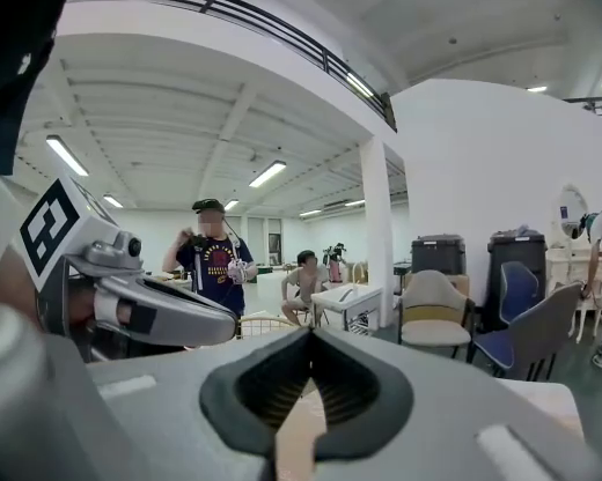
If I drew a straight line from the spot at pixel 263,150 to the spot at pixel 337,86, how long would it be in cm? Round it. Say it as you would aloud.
one hundred forty-six centimetres
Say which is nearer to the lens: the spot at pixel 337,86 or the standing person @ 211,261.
the standing person @ 211,261
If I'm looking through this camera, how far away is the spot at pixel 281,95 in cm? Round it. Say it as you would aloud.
one hundred twenty-eight centimetres
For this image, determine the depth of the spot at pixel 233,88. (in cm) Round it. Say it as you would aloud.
one hundred thirty-two centimetres
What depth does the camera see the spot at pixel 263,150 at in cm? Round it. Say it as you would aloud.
two hundred fifty-two centimetres
